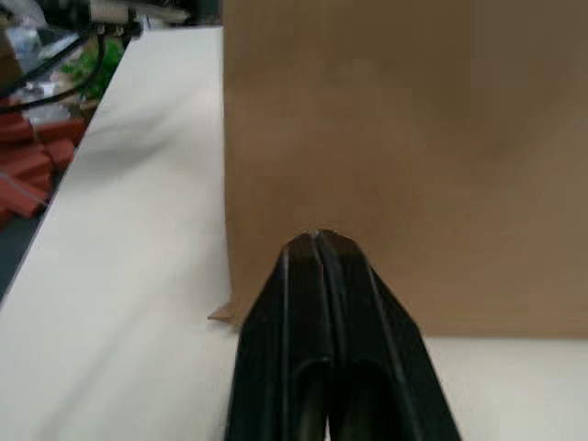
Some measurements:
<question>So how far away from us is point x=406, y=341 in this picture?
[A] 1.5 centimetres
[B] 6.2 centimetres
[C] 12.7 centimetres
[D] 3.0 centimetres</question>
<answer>B</answer>
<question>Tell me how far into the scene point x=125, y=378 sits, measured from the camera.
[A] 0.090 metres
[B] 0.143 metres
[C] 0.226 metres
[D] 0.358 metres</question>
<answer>B</answer>
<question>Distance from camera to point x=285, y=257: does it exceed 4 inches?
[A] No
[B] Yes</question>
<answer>A</answer>
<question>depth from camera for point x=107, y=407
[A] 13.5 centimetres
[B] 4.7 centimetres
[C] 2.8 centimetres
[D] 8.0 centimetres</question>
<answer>A</answer>
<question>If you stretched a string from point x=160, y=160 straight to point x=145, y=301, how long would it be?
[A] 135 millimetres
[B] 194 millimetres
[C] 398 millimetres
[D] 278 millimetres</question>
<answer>A</answer>
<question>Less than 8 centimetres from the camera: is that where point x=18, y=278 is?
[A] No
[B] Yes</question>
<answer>A</answer>
